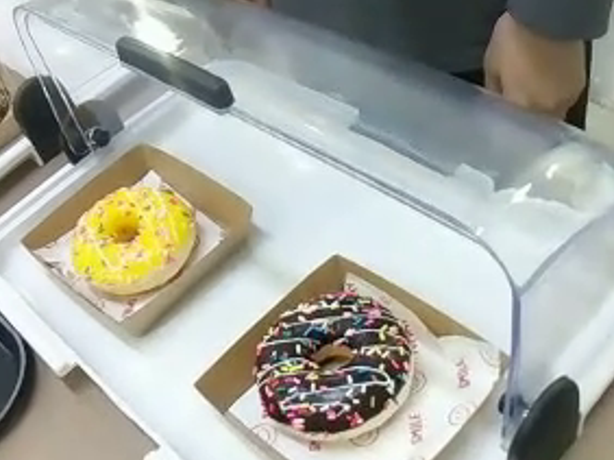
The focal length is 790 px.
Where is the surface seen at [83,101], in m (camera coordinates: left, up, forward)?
(0.184, 0.108, 0.629)

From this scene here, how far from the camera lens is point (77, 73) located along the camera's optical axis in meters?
0.619

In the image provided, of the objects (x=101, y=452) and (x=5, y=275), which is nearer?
(x=101, y=452)

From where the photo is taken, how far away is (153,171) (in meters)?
0.633

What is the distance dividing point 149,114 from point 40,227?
0.141 metres

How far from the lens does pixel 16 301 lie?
0.556m

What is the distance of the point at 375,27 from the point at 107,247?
1.034 ft

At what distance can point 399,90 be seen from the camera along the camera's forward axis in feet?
1.250

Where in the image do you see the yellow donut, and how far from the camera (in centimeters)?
[131,232], 57.2 centimeters

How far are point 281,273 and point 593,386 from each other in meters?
0.226

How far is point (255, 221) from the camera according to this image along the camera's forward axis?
58.0cm

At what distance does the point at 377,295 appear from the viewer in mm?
490

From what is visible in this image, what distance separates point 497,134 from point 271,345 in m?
0.195

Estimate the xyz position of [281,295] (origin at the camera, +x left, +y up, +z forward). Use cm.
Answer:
(1.7, -4.4, 52.7)

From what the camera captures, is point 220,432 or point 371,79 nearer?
point 371,79

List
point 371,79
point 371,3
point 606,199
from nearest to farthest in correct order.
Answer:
point 606,199 → point 371,79 → point 371,3

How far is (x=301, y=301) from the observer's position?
497mm

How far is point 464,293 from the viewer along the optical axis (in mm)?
498
